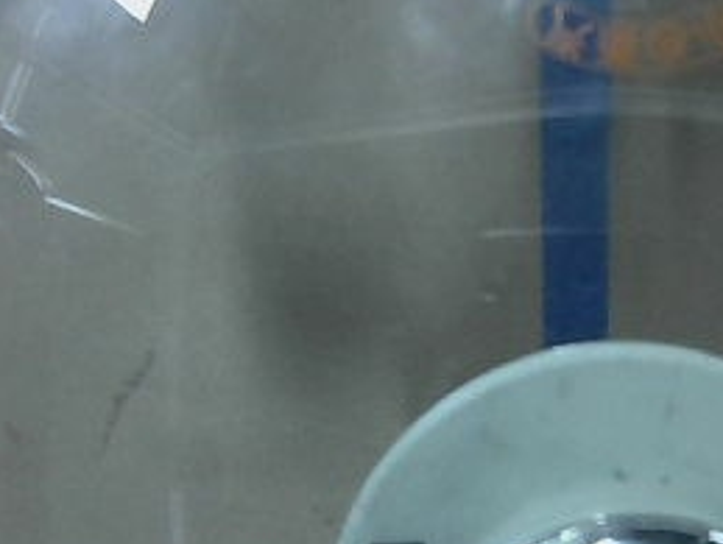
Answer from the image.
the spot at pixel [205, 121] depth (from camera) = 7.6 in.
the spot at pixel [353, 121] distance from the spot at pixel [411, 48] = 0.5 in.
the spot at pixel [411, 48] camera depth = 7.5 in.
